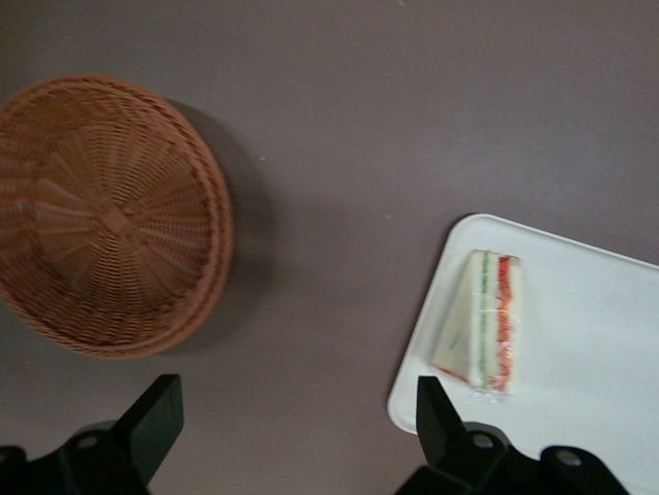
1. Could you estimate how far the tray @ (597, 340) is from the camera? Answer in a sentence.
In camera coordinates, the tray @ (597, 340) has a depth of 43.5 centimetres.
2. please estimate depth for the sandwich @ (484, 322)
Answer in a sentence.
From the viewpoint of this photo, the sandwich @ (484, 322) is 38.2 centimetres away.
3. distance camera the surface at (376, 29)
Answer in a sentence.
Relative to the camera, the surface at (376, 29) sits at a depth of 39.9 centimetres.
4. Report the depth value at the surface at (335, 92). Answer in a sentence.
The range from the camera to the surface at (335, 92) is 41.4 centimetres.
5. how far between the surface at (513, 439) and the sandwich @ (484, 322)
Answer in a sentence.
The vector from the surface at (513, 439) to the sandwich @ (484, 322) has a length of 18.7 centimetres.
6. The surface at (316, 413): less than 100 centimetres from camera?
Yes.
